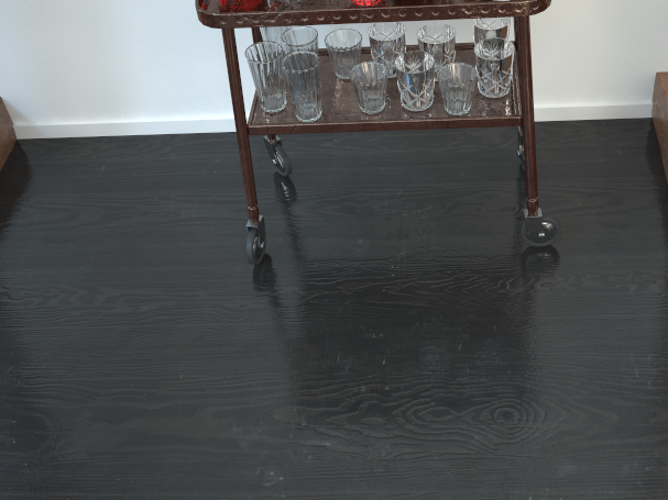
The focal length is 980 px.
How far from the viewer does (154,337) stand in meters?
2.41

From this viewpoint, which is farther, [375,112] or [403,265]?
[403,265]

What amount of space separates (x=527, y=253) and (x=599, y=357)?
37 cm

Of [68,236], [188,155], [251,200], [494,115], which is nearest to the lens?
[494,115]

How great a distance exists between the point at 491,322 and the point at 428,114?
1.70ft

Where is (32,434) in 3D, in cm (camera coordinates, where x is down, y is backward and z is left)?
(41, -225, 67)

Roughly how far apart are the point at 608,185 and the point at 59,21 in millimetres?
1588

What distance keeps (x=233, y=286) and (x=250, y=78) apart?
0.68 m

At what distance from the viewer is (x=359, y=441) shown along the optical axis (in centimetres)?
213

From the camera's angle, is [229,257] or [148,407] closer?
[148,407]

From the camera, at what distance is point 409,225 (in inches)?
102

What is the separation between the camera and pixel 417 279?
245 cm

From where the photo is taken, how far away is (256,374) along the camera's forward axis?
7.52 feet

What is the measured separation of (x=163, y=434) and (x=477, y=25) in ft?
3.98

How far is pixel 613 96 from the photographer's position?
277cm

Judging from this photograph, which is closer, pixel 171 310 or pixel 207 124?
pixel 171 310

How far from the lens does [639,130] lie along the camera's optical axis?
9.07 ft

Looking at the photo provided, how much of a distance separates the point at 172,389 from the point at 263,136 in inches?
31.5

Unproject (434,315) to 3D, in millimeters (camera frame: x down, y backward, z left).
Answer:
(159, -2355, -242)

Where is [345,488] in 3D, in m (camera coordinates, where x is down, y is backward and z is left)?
(0.49, -2.05, -0.02)

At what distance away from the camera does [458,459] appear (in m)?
2.06

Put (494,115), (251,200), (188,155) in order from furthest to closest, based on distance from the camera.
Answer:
(188,155)
(251,200)
(494,115)

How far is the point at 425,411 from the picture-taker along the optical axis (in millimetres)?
2161
